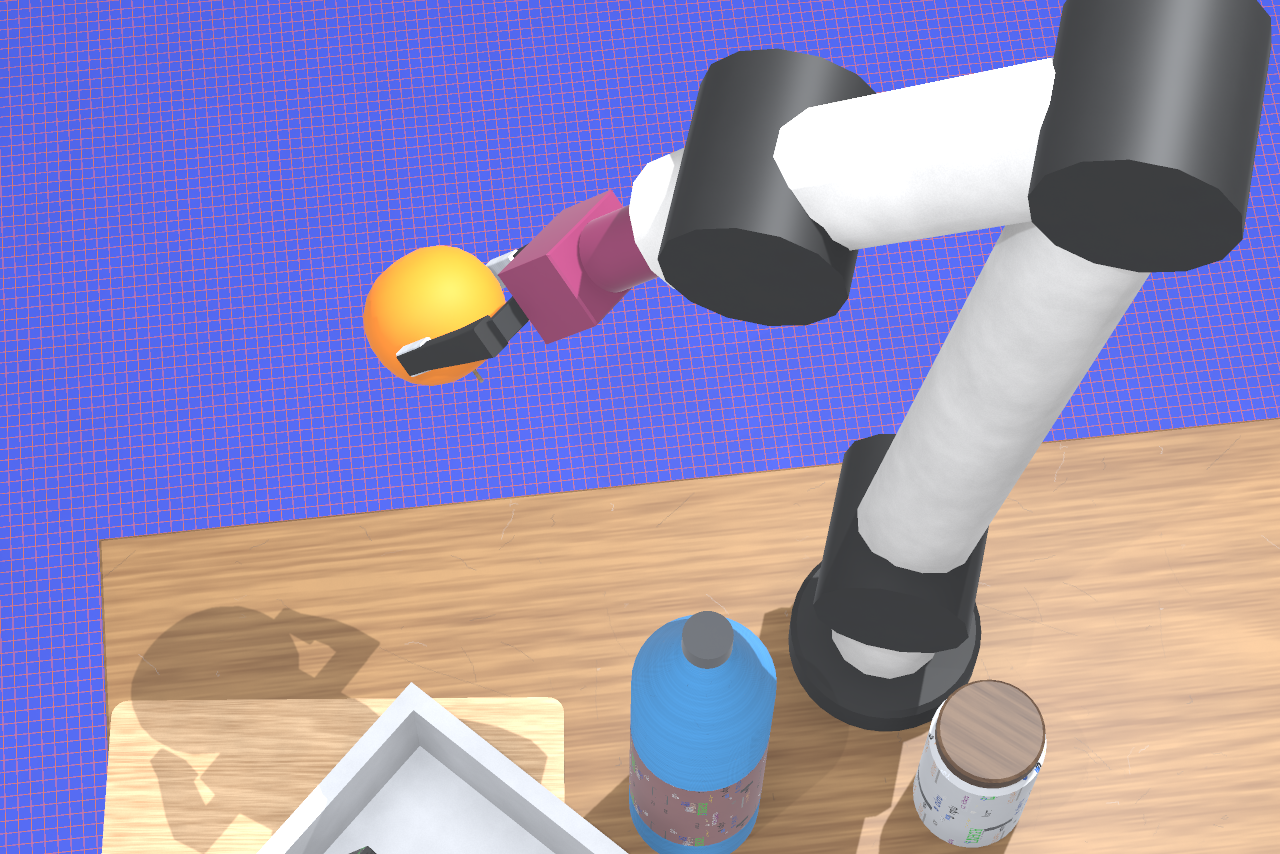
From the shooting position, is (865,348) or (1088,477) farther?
(865,348)

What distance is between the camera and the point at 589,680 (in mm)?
2006

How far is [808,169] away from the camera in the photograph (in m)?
1.449

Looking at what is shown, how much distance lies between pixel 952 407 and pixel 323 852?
0.591m

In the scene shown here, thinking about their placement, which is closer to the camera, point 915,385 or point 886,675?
point 886,675

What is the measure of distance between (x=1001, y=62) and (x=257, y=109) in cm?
76.3

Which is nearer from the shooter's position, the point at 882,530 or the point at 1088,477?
the point at 882,530

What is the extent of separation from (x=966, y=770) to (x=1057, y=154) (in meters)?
0.619

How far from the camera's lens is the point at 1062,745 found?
1989 mm

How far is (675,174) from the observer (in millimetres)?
1518

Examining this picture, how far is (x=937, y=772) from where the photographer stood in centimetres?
186.7

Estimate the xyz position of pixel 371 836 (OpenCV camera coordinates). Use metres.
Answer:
(-0.180, 0.275, 1.953)

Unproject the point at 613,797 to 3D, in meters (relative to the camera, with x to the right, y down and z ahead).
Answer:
(-0.018, 0.251, 1.971)

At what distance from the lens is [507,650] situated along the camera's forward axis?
2.015 m

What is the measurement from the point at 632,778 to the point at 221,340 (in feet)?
3.581

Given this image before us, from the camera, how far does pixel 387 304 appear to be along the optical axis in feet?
5.518

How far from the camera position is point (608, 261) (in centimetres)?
157.8

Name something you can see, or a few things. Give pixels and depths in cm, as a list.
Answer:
- jar (979, 763): 184.1 cm
